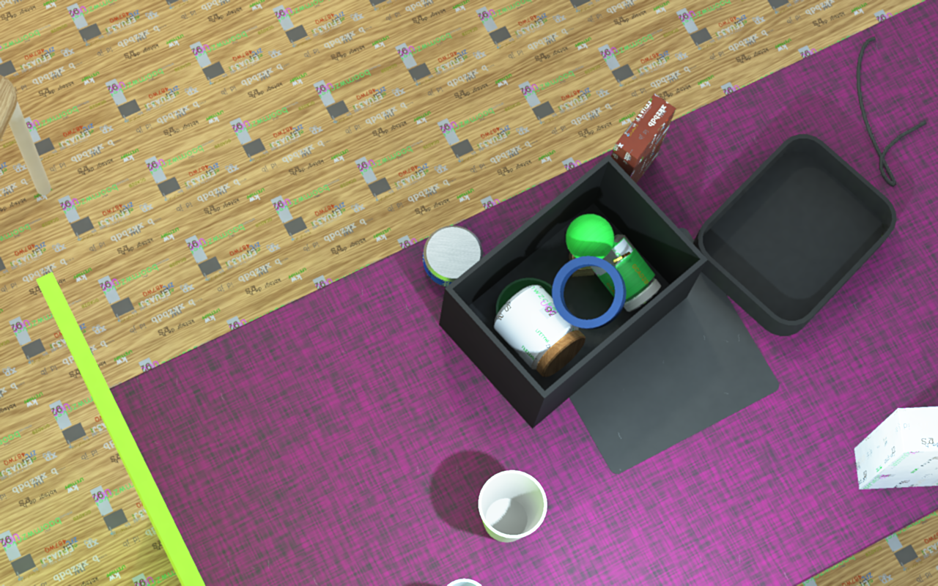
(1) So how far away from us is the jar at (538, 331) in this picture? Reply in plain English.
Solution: The jar at (538, 331) has a depth from the camera of 268 cm.
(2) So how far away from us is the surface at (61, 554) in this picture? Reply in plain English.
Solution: The surface at (61, 554) has a depth from the camera of 358 cm.
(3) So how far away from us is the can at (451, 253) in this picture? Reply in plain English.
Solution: The can at (451, 253) has a depth from the camera of 280 cm.
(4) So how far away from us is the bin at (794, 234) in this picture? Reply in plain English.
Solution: The bin at (794, 234) has a depth from the camera of 287 cm.
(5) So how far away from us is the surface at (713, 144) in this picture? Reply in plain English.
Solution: The surface at (713, 144) has a depth from the camera of 291 cm.
